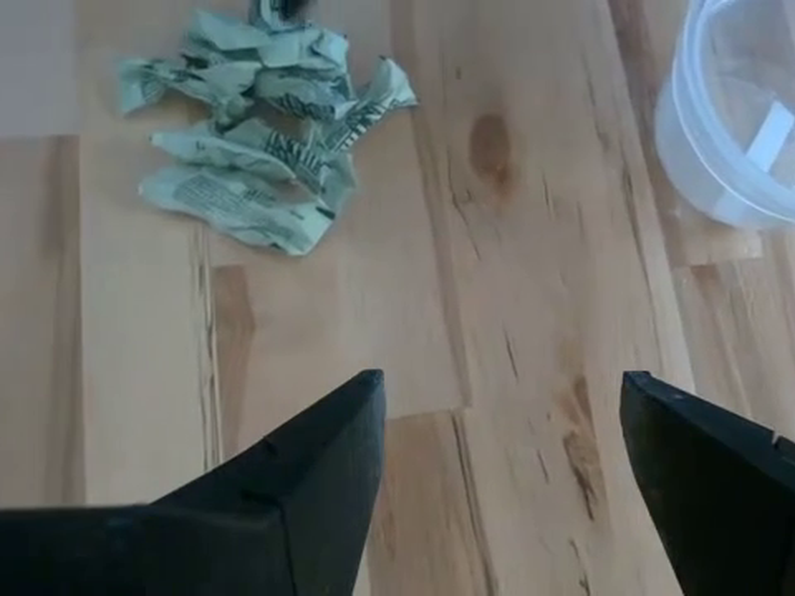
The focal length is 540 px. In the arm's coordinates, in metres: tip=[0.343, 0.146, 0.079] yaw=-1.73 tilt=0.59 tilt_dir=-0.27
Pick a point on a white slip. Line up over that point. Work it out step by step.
White slip: pixel (769, 134)
Spot straight below the gripper: (468, 406)
Offset right in the image ≈ 0.134 m
Offset up in the image ≈ 0.118 m
Image right, in the arm's axes = (cos(yaw), sin(yaw)) = (cos(-1.73), sin(-1.73)) = (-0.159, -0.987)
Image up, in the arm's axes = (-sin(yaw), cos(yaw)) = (0.987, -0.159)
Move = offset right × image right + offset up × image up = 0.134 × (-0.159, -0.987) + 0.118 × (0.987, -0.159) = (0.095, -0.151) m
Target = tip + move = (0.343, 0.146) + (0.095, -0.151) = (0.438, -0.005) m
Length of the move = √(0.095² + (-0.151)²) = 0.178 m
Lined up before the move (within 0.02 m)? 0.178 ≥ 0.02, so no
